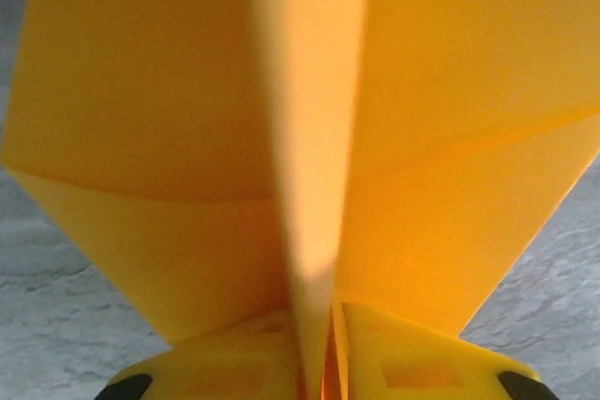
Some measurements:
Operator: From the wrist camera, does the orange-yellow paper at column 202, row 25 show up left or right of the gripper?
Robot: Left.
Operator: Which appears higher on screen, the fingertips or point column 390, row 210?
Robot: Point column 390, row 210.
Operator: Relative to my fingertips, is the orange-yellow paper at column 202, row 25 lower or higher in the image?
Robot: Higher.
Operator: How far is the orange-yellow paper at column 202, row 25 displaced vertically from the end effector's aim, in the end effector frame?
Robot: 2.3 inches up.
